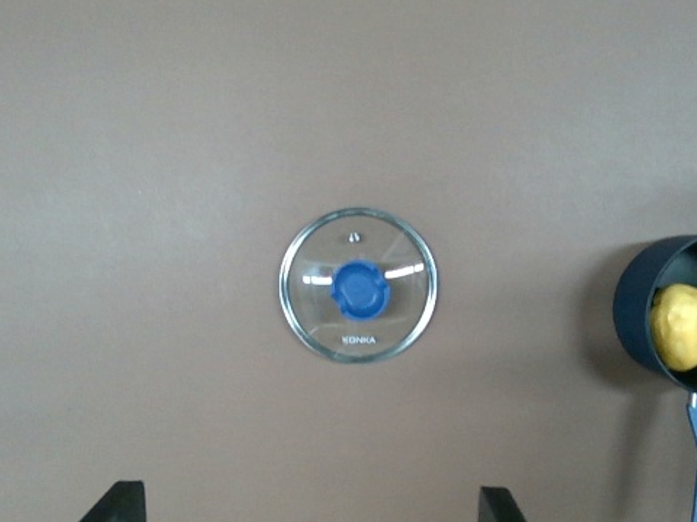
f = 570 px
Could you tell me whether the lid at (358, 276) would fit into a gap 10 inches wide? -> Yes.
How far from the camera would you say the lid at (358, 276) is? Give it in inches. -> 22.3
